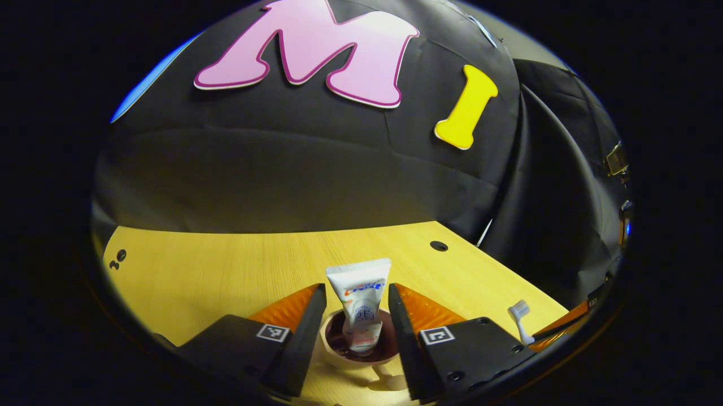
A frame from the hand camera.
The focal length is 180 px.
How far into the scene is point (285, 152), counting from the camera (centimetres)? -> 26.8
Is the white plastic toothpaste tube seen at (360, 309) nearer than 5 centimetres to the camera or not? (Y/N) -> N.
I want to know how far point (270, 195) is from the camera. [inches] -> 12.1
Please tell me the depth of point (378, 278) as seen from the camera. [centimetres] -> 10.2
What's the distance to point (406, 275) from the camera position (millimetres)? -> 310
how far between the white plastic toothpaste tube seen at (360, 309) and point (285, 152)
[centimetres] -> 27.4
